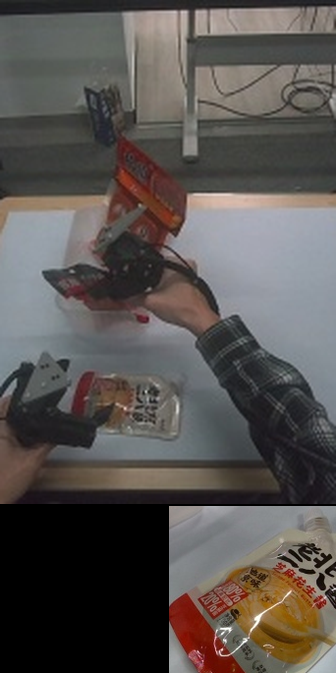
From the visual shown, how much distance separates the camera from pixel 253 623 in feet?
0.447

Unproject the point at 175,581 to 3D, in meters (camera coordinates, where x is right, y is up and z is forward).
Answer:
(-0.062, 0.007, 0.165)

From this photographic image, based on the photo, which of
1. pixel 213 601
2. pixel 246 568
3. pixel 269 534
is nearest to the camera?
pixel 213 601

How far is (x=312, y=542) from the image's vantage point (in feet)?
0.583

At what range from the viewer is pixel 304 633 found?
140 millimetres

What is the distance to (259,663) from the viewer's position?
0.421 feet

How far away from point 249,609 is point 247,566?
42mm

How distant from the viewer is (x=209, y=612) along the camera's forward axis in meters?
0.143

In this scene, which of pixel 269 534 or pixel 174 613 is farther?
pixel 269 534

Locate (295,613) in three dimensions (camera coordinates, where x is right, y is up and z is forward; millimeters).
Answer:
(27, -15, 141)

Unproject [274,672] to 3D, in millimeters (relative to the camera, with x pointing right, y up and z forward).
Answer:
(13, -49, 130)

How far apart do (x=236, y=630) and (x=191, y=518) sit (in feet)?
0.419

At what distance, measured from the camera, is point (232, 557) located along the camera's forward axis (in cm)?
18.2

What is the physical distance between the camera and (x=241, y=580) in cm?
15.8

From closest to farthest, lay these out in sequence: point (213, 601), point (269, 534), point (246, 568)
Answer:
point (213, 601) → point (246, 568) → point (269, 534)

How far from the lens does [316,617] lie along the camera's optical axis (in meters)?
0.144

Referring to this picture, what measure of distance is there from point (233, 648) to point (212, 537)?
10.8 centimetres

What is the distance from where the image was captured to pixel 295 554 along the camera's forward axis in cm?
16.8

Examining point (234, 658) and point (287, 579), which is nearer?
point (234, 658)

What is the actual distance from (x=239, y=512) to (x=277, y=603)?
0.378 feet

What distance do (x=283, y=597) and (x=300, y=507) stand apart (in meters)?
0.124

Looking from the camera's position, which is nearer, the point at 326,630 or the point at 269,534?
the point at 326,630

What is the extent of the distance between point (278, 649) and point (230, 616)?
36 mm
